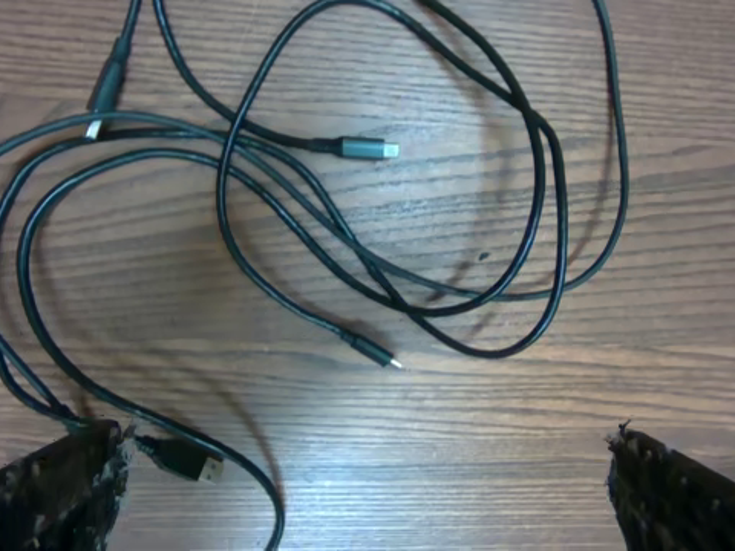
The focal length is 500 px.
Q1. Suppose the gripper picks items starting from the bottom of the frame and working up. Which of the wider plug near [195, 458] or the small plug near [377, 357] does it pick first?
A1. The wider plug

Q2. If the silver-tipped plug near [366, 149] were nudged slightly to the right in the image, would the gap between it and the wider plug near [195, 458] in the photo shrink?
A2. No

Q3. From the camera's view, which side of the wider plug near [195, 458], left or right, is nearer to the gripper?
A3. Right

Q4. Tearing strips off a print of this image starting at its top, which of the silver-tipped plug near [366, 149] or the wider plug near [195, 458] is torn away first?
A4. The silver-tipped plug

